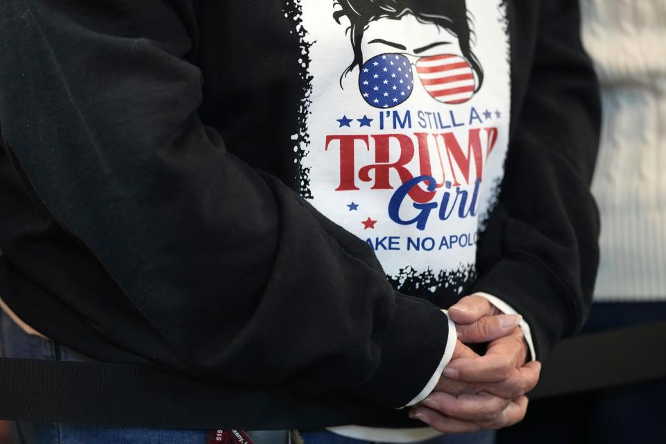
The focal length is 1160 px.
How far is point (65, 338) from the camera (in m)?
0.941
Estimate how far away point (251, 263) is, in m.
0.857
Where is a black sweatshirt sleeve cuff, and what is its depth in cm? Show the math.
Position in the image: (407, 353)
Opposite edges: (382, 404), (429, 303)
Size in pixels = √((429 - 382)² + (404 - 303)²) = 111 px
True size ≈ 8.8 cm
Distance = focal length × true size / size in pixels = 1160 × 8.8 / 111 = 92.0 cm
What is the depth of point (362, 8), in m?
0.932
